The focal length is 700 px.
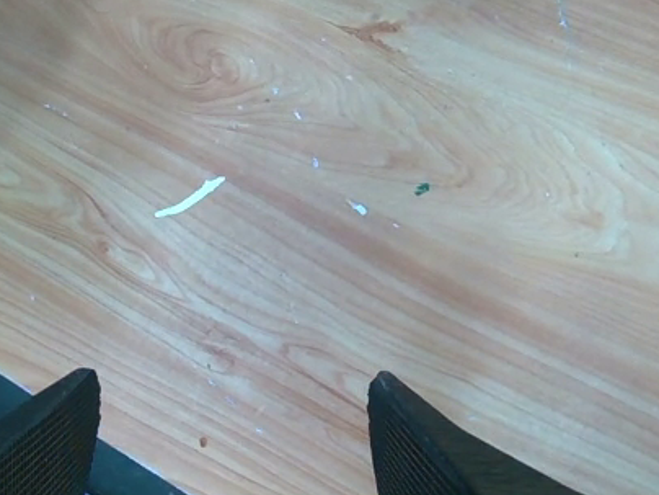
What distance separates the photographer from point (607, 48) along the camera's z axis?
0.27 m

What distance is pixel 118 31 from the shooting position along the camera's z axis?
1.011 ft

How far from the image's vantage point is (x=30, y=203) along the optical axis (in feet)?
1.01

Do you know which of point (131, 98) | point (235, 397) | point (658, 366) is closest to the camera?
point (658, 366)

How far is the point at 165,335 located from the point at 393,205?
10.9 centimetres

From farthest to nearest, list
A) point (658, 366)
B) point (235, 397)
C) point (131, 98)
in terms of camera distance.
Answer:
point (131, 98)
point (235, 397)
point (658, 366)

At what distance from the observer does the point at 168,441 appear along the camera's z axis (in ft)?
0.94

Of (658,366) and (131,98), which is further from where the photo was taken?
(131,98)

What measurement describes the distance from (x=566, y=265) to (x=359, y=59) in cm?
11.3

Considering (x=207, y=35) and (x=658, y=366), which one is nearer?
(x=658, y=366)

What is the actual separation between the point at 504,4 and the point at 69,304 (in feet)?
0.71

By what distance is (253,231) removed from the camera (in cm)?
28.9

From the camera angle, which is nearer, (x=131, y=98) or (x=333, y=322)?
(x=333, y=322)

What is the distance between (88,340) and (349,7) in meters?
0.18

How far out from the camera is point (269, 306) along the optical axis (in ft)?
0.94

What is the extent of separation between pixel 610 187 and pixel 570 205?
15 mm

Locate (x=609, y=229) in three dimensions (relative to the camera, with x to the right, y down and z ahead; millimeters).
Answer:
(101, -6, 267)

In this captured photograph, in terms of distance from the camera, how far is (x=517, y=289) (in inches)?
10.65

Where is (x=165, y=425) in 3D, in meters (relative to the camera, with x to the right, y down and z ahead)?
(-0.069, 0.075, 0.287)

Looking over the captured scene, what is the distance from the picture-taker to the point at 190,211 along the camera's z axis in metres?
0.29

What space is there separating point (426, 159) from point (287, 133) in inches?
2.24

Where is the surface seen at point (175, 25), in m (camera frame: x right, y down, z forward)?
(-0.067, -0.095, 0.304)

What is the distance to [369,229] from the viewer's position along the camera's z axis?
28.2 cm
